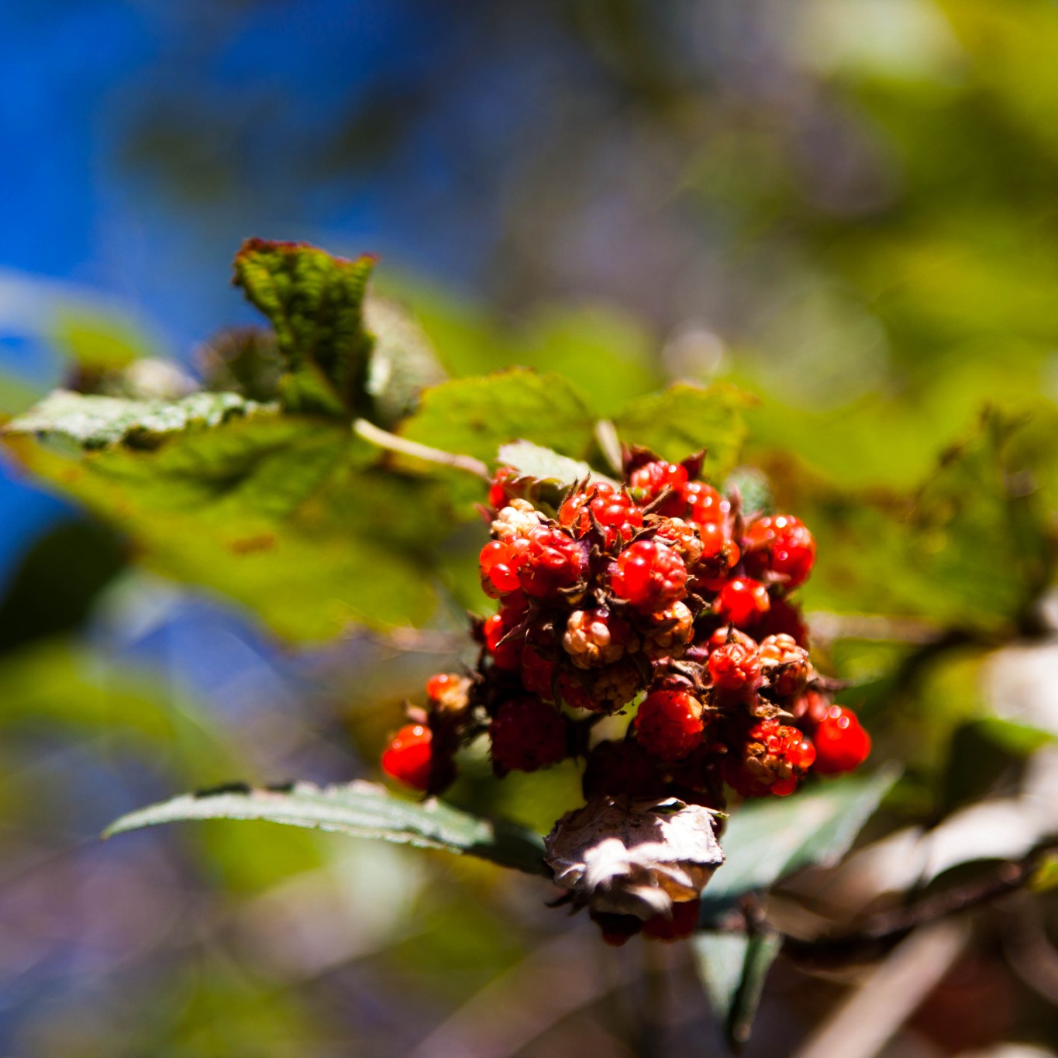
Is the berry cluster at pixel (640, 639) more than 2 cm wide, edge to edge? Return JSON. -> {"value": true}
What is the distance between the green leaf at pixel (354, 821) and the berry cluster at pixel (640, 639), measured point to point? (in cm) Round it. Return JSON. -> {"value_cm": 4}
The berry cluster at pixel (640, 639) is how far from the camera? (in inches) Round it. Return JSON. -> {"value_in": 6}
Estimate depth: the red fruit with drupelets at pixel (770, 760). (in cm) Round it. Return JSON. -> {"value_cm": 17}
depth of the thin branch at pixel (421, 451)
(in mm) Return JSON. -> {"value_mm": 201}
